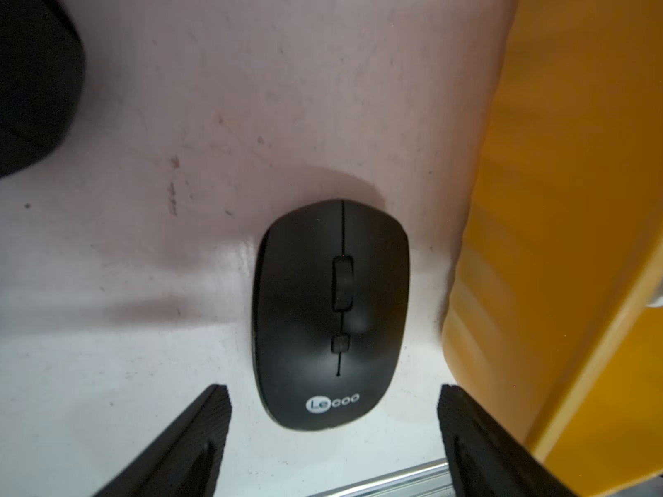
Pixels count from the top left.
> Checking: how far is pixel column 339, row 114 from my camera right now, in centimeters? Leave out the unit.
8.7
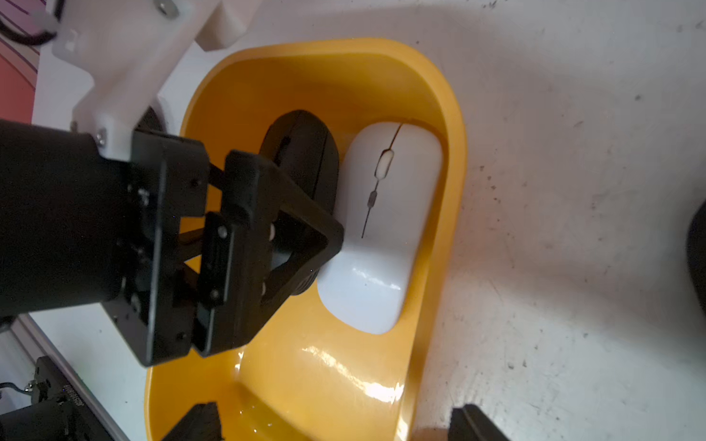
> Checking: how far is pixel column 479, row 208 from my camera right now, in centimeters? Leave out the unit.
17.5
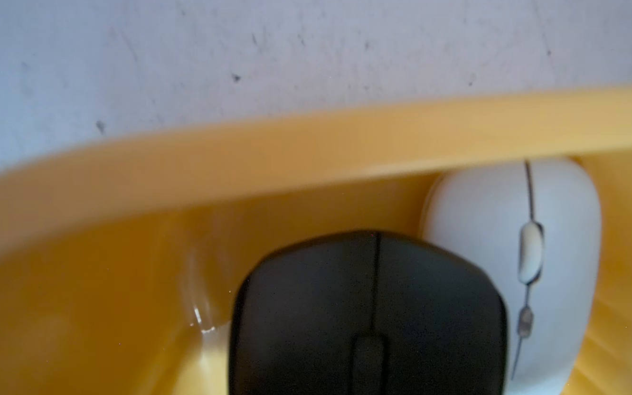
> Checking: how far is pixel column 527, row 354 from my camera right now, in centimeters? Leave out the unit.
8.1
